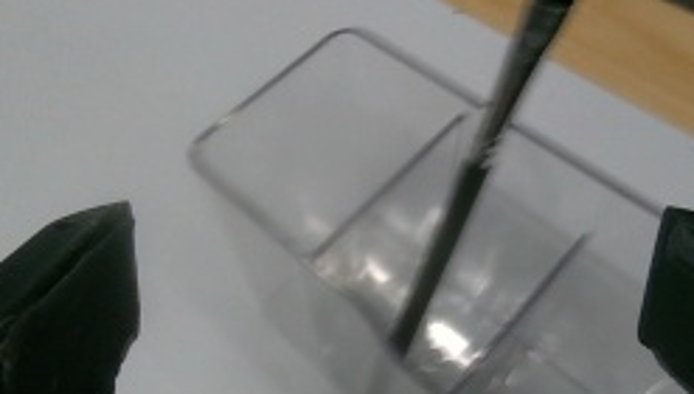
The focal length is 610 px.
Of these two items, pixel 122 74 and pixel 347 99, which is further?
pixel 122 74

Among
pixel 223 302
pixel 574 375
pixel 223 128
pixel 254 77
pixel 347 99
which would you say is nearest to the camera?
pixel 223 128

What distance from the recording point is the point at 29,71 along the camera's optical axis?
0.317 m

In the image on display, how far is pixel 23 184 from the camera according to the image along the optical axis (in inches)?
10.91

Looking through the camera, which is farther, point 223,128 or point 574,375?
point 574,375

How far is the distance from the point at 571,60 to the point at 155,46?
22.1cm

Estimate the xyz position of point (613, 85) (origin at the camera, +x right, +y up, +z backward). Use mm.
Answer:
(137, 57, -318)

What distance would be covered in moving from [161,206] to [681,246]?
222 mm

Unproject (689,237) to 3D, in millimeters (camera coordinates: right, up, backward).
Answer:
(47, -6, -84)

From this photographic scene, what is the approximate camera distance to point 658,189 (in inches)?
10.23

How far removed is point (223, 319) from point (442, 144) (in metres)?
0.122

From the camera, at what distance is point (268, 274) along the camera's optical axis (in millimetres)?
183

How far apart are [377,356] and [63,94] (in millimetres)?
239

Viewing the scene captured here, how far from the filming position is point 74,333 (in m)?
0.071

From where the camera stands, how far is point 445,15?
32.2cm

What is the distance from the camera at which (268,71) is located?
30.8 centimetres

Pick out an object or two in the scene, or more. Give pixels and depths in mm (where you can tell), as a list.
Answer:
- clear plastic box (324, 153)
- thin dark makeup brush (479, 161): 147 mm

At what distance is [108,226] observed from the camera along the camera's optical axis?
0.270ft
